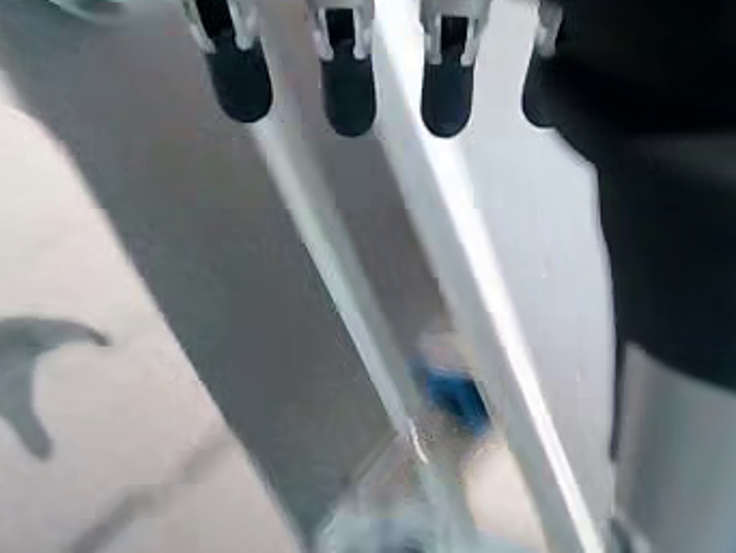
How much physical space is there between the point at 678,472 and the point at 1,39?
69.5cm

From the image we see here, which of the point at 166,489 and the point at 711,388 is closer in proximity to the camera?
the point at 711,388

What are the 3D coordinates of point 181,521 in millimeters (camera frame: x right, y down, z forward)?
(-196, 260, 711)

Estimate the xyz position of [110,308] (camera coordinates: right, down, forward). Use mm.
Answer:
(-247, 34, 678)

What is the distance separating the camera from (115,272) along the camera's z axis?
26.94 inches

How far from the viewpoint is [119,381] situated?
680 mm

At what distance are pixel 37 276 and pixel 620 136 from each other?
26.01 inches

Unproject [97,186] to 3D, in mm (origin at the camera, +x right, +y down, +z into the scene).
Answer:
(-253, -82, 678)

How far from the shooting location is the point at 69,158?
0.665 metres

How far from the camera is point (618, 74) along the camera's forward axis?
0.198ft

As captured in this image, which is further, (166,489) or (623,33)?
(166,489)

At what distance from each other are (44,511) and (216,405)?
0.190 meters

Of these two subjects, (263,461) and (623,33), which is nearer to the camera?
(623,33)

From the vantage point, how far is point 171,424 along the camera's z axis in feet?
2.332

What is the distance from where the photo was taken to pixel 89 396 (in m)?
0.660

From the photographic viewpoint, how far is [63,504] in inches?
25.14

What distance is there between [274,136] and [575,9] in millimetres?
562

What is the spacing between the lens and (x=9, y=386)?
24.38 inches

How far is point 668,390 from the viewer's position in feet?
0.229

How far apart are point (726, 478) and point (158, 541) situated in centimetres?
72.0

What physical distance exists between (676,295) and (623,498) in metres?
0.034
